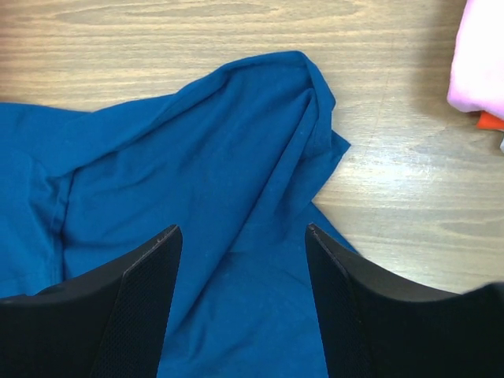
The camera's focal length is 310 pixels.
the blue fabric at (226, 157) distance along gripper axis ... 109 millimetres
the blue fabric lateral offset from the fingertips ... left by 17 millimetres
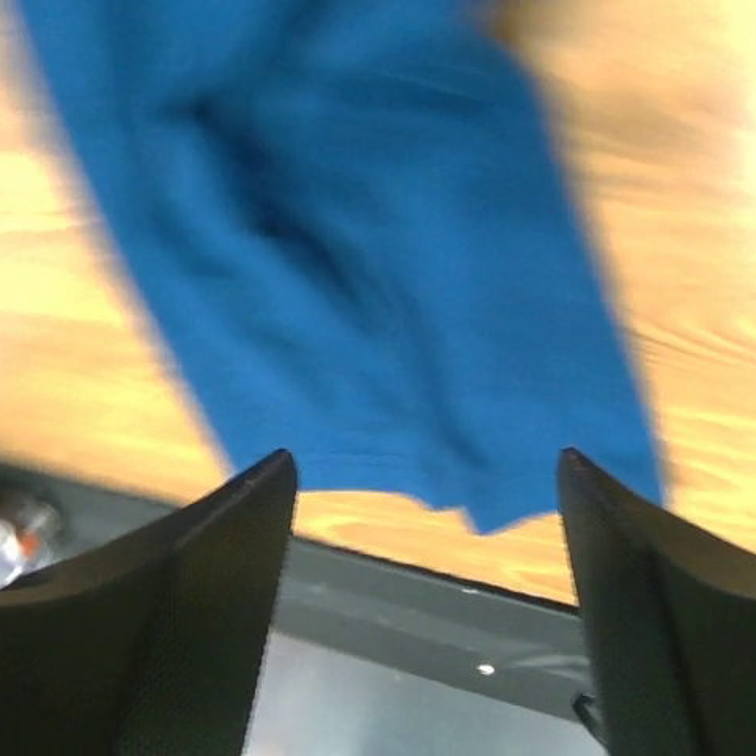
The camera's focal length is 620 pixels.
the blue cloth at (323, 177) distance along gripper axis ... 100 millimetres
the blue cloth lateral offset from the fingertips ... left by 34 millimetres
